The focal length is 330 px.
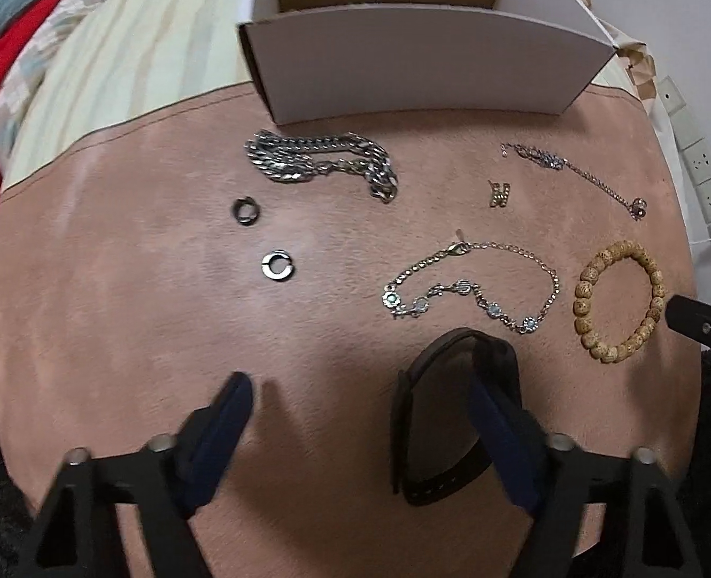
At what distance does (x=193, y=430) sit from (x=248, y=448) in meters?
0.065

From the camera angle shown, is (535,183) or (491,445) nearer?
(491,445)

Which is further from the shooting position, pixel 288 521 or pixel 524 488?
pixel 288 521

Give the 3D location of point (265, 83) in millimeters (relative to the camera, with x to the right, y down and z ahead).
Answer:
(-41, -94, 126)

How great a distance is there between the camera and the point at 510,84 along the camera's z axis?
139 mm

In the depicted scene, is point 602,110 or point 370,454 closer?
point 370,454

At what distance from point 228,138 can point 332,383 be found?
0.450 ft

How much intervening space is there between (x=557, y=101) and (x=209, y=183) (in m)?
0.210

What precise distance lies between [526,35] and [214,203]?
17.3cm

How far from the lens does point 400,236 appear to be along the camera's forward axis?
148 mm

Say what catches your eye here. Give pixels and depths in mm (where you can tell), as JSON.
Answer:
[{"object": "wooden bead bracelet", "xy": [618, 302]}, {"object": "charm", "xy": [576, 172], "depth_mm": 157}, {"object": "pink mat", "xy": [142, 329], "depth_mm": 140}, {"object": "striped cloth", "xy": [132, 62], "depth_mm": 168}, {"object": "small gold earring", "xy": [498, 194], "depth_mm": 152}, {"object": "heavy silver chain", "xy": [324, 163]}]

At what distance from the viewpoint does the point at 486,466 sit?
0.395 feet

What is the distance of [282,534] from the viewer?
0.414 feet

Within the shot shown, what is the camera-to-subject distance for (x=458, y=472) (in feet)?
0.403

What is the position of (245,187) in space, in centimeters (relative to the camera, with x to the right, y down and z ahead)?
(-5.5, -5.0, 15.1)

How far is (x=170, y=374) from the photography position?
137 mm

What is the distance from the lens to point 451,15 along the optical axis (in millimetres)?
94

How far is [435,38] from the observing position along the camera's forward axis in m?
0.109
